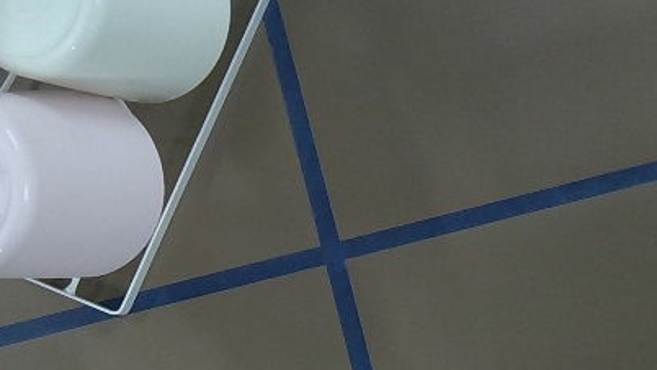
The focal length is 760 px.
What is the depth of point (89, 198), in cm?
26.0
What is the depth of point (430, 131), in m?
0.396
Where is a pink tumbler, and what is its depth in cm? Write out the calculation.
Position in the image: (17, 184)
Edge pixels: (16, 91), (22, 279)
Apparent size = sqrt((22 - 16)**2 + (279 - 91)**2) = 188 px
True size ~ 6.2 cm
Depth = focal length * true size / apparent size = 760 * 6.2 / 188 = 25.1 cm
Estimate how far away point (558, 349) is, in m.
0.386
